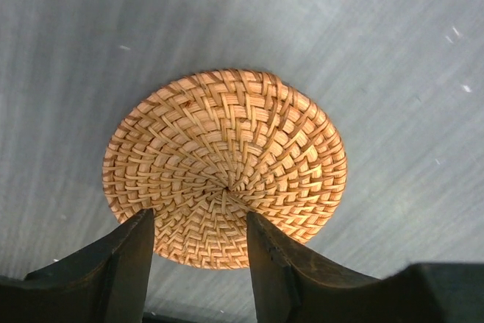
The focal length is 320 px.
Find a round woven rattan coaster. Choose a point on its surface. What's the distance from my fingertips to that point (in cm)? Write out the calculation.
Where the fingertips would meet: pixel (199, 216), depth ≈ 14.9 cm
Round woven rattan coaster: pixel (225, 147), depth ≈ 12.8 cm
Ahead = object depth - fingertip depth = 12.8 - 14.9 = -2.1 cm
Right of the fingertips ≈ 1.1 cm
Down from the fingertips ≈ -3.0 cm
Total distance = √(ahead² + right² + down²) = √((-2.1)² + 1.1² + (-3.0)²) = 3.8 cm
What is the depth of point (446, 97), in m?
0.121
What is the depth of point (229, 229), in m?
0.155
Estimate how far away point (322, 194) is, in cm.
14.1
